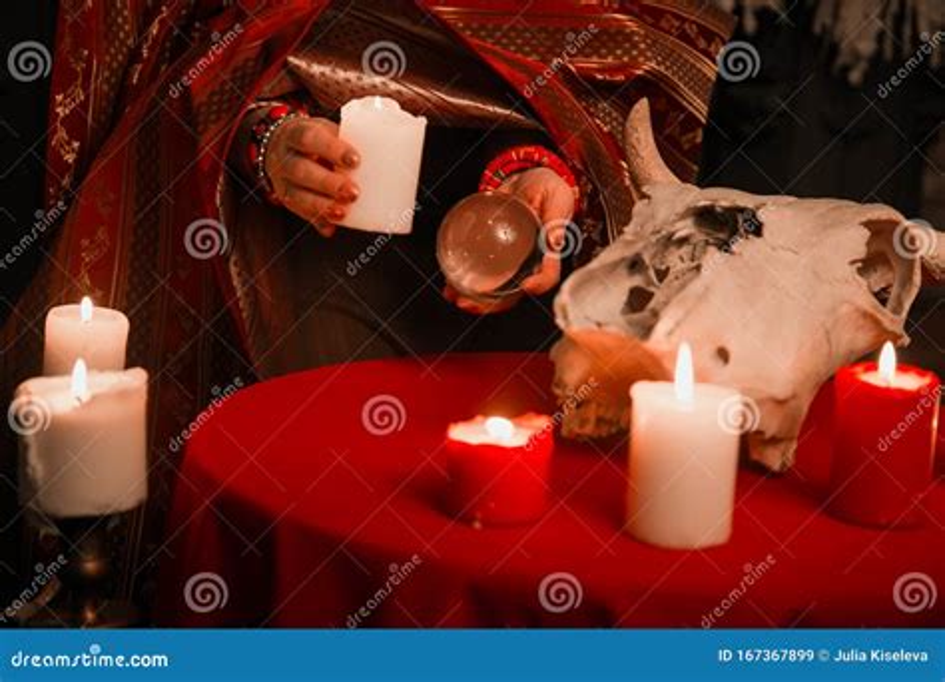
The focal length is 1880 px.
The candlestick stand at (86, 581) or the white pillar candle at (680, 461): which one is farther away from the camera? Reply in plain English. The candlestick stand is more distant.
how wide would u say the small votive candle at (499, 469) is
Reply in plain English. I'd estimate 0.2 feet.
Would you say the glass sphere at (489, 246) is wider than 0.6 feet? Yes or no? No.
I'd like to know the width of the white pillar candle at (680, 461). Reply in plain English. Somewhere near 0.2 feet.
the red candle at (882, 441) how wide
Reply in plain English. Something like 0.2 feet.
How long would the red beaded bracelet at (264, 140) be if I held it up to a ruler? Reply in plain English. Roughly 0.2 feet at its longest.
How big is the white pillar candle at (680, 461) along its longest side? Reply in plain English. I'd guess 0.4 feet.
